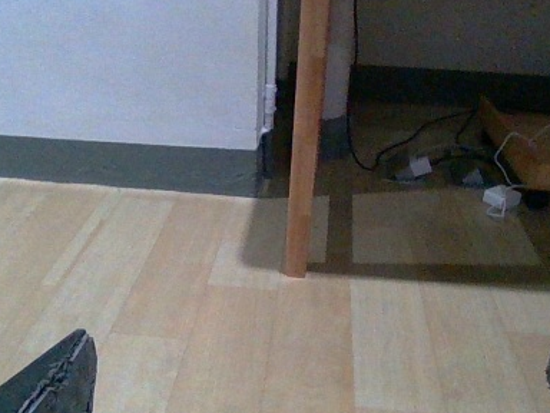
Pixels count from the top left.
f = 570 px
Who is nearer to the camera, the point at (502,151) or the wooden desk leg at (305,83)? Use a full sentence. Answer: In the depth comparison of the point at (502,151) and the wooden desk leg at (305,83), the closer one is the wooden desk leg at (305,83).
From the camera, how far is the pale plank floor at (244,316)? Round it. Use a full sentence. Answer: From the lens, the pale plank floor at (244,316) is about 90 centimeters away.
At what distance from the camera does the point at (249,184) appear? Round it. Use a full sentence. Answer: The camera is separated from the point at (249,184) by 116 centimeters.
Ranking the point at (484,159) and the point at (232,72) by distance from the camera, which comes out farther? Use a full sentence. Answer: Comparing the point at (232,72) and the point at (484,159), the more distant object is the point at (484,159).
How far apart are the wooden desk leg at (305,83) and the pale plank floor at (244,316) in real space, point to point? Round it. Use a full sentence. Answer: The real-world distance between the wooden desk leg at (305,83) and the pale plank floor at (244,316) is approximately 37 centimeters.
